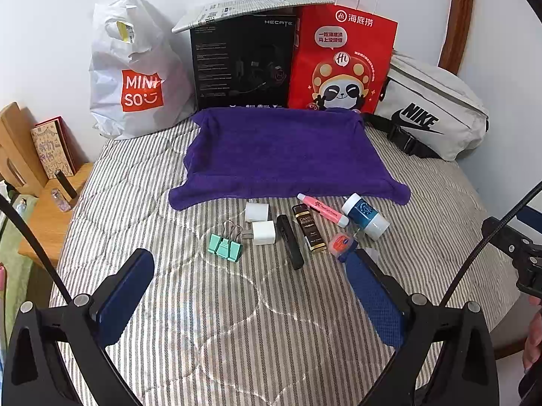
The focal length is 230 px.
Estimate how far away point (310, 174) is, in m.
0.389
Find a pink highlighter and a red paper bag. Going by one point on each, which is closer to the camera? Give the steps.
Pink highlighter: at (324, 210), depth ≈ 33.0 cm
Red paper bag: at (341, 64), depth ≈ 42.0 cm
Comparison: 33.0 < 42.0
Closer: pink highlighter
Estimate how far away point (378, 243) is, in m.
0.302
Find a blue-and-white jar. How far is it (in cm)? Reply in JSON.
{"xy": [365, 216], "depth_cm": 30.0}
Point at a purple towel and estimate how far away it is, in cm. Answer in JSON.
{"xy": [285, 153], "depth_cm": 42.4}
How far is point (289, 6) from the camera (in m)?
0.279
